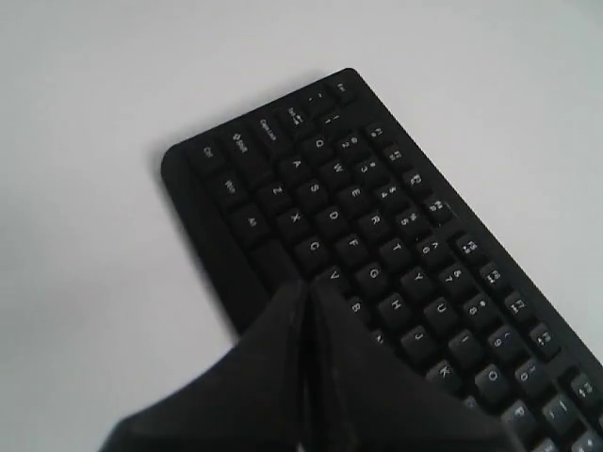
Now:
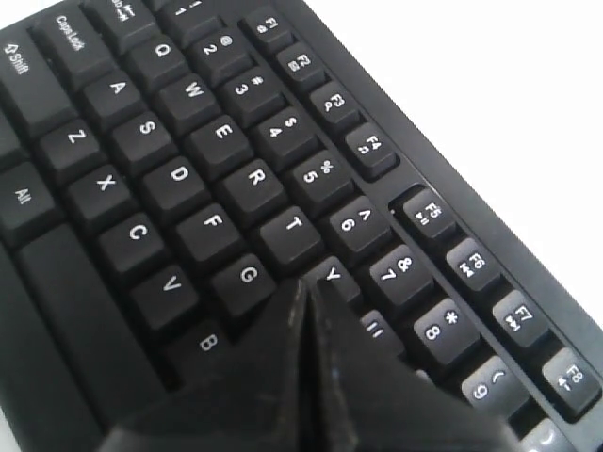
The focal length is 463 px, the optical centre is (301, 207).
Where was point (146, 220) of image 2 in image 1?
[318, 239]
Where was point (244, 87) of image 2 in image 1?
[365, 167]
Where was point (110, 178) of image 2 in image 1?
[297, 214]
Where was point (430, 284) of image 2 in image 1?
[470, 285]
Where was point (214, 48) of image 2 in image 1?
[347, 144]
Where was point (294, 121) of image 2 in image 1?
[394, 189]
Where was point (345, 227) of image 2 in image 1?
[424, 251]
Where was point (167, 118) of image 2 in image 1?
[324, 183]
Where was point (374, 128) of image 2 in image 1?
[438, 196]
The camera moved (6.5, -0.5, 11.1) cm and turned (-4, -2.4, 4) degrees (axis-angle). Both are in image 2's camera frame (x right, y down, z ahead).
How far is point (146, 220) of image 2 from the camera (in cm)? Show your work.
In image 1: (318, 239)
Lens distortion: small
With the camera's turn undone = (318, 239) rotated by (4, 2.4, -4) degrees = (338, 205)
Disparity in x = 338 - 146 = 192 px
Pixels from centre = 338 - 301 = 37 px
Depth = (focal length * move right - pixels from centre * move ahead) / disparity = (463 * 6.5 - 37 * 11.1) / 192 = (3009.5 - 410.7) / 192 = 2598.8 / 192 = 13.5 cm
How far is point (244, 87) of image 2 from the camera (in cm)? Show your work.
In image 1: (365, 167)
Lens distortion: small
With the camera's turn undone = (365, 167) rotated by (4, 2.4, -4) degrees = (381, 129)
Disparity in x = 381 - 244 = 137 px
Pixels from centre = 381 - 301 = 80 px
Depth = (focal length * move right - pixels from centre * move ahead) / disparity = (463 * 6.5 - 80 * 11.1) / 137 = (3009.5 - 888) / 137 = 2121.5 / 137 = 15.5 cm
